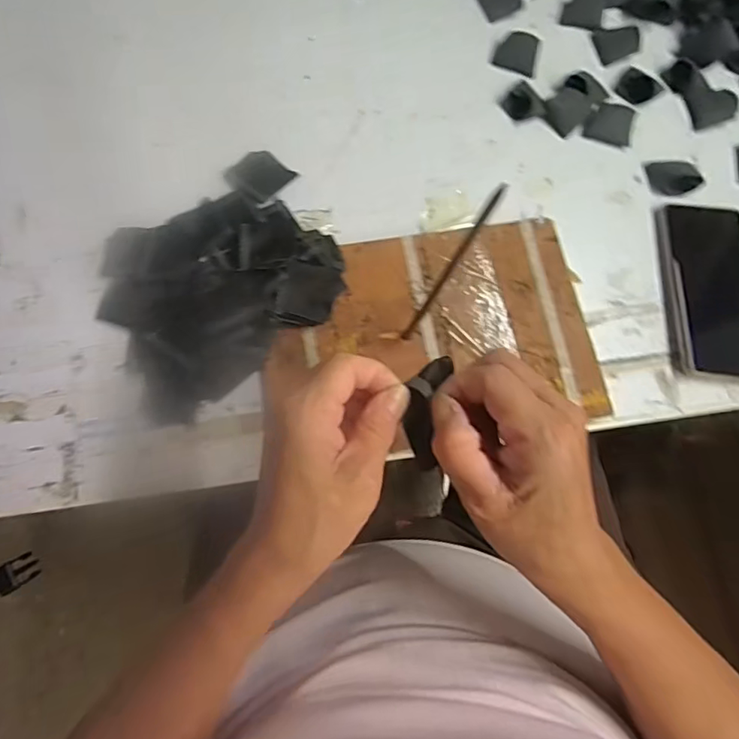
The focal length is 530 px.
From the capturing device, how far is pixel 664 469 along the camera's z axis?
1071mm

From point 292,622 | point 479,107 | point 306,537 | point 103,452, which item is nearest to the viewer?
point 306,537

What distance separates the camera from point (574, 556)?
0.266 meters

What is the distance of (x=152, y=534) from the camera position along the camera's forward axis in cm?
113.5

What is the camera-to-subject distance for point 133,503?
112.5 centimetres

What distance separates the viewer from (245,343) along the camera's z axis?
0.425m

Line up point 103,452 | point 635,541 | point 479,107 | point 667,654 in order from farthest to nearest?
point 635,541, point 479,107, point 103,452, point 667,654

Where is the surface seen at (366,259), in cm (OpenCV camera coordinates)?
(-0.5, -9.9, 46.0)

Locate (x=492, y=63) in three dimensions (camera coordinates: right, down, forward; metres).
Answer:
(0.125, -0.319, 0.530)

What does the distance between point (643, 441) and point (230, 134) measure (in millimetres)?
962

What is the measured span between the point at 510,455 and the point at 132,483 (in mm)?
297

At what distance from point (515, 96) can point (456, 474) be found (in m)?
0.415

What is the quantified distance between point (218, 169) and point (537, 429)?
14.51 inches

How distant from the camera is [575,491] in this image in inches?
10.05

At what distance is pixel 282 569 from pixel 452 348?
0.256 meters

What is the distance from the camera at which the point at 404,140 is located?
0.500 m

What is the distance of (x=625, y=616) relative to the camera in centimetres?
28.1

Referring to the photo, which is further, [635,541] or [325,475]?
[635,541]

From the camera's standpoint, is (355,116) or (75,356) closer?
(75,356)

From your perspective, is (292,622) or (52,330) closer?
(292,622)

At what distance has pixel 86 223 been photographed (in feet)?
1.433

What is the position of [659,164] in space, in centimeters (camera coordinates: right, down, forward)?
(27.4, -20.0, 52.3)

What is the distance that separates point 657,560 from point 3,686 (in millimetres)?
1250
